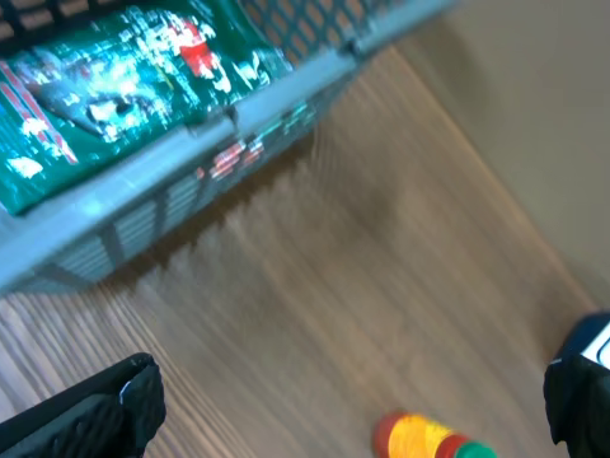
Question: Tell me whether the green snack packet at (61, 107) is left or right of the end effector.
Answer: Left.

Question: how far do I still have to push forward to be even with the bottle
Roughly is fine.
Answer: 20 cm.

Question: sideways offset the bottle vs gripper
Roughly is fine.
Answer: 5 cm right.

